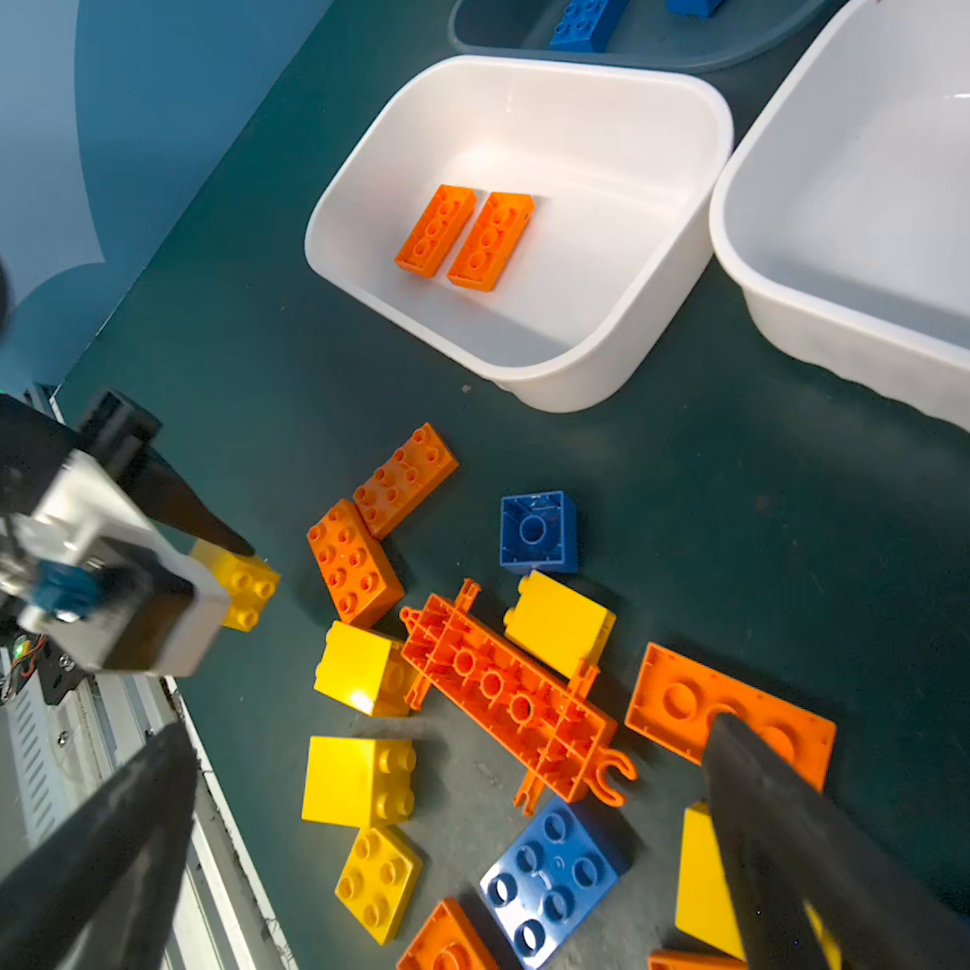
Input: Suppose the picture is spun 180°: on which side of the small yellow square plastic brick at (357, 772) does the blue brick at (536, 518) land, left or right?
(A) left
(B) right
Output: A
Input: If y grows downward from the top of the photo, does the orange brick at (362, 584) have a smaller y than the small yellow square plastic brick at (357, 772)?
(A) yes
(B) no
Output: A
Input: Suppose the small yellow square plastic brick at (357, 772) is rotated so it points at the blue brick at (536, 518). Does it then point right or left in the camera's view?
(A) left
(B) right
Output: B
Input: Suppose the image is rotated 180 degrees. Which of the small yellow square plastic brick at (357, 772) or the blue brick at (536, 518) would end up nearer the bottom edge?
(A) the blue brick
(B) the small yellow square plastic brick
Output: A
